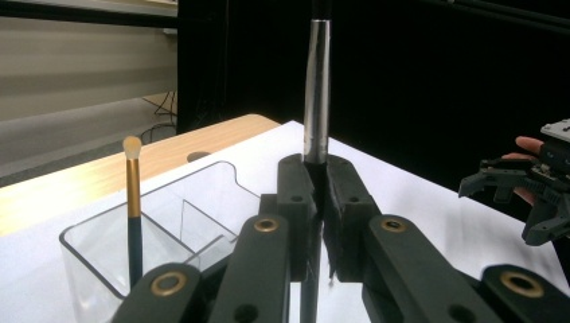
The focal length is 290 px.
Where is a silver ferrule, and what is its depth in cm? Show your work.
Location: (317, 86)
Endpoints: (315, 163), (318, 20)
Apparent size = √((318 − 315)² + (163 − 20)²) = 143 px
Real size ≈ 4.4 cm
Depth = focal length × real size / apparent size = 290 × 4.4 / 143 = 8.9 cm
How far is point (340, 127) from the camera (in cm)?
117.6
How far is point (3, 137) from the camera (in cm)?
128.9
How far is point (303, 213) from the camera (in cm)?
7.7
